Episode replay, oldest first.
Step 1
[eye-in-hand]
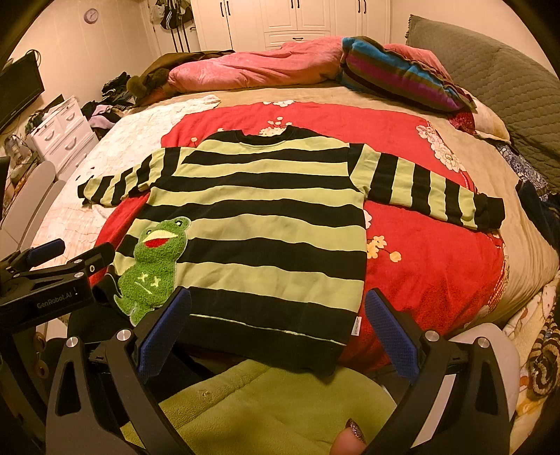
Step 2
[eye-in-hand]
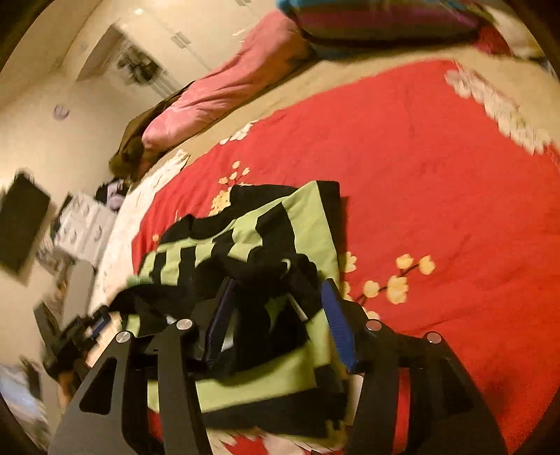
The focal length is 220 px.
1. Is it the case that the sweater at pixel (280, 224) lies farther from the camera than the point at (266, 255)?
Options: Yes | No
Yes
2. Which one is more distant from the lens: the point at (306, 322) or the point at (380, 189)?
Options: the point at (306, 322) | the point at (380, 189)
the point at (380, 189)
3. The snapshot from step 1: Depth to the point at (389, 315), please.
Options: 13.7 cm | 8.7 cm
8.7 cm
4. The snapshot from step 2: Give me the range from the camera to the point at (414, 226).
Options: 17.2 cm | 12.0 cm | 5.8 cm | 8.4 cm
17.2 cm
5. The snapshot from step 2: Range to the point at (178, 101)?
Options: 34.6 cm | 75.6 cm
75.6 cm
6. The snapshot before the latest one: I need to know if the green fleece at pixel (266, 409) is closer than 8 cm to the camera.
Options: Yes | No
No
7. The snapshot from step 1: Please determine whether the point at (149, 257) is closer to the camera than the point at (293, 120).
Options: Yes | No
Yes
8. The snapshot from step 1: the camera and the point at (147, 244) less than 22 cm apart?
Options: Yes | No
No
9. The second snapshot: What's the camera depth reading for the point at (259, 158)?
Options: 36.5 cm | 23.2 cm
36.5 cm
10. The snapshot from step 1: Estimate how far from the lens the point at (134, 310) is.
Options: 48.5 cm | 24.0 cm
24.0 cm
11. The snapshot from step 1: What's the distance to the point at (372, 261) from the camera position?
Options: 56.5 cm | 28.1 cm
28.1 cm
